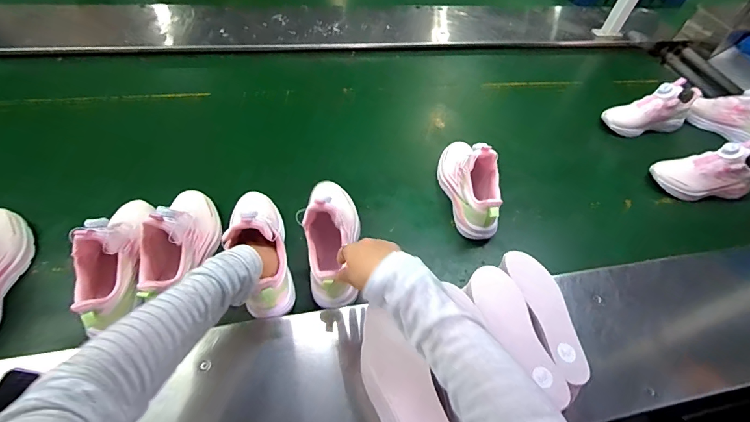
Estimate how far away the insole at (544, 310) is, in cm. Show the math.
Edge pixels: (514, 250), (588, 381)
Physical size across the view: about 22.8 cm
Size in the image = sqrt((588 - 514)^2 + (381 - 250)^2) = 150 px
Focal length: about 380 px
Distance = focal length * physical size / size in the image = 380 * 22.8 / 150 = 57.8 cm
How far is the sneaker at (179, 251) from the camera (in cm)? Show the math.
Edge pixels: (136, 286), (221, 222)
Physical size across the view: about 17.6 cm
Size in the image = sqrt((221 - 136)^2 + (286 - 222)^2) = 106 px
Distance = focal length * physical size / size in the image = 380 * 17.6 / 106 = 63.1 cm
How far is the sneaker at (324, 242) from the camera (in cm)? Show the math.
Edge pixels: (323, 180), (343, 306)
Physical size across the view: about 21.8 cm
Size in the image = sqrt((343 - 323)^2 + (306 - 180)^2) = 128 px
Distance = focal length * physical size / size in the image = 380 * 21.8 / 128 = 64.7 cm
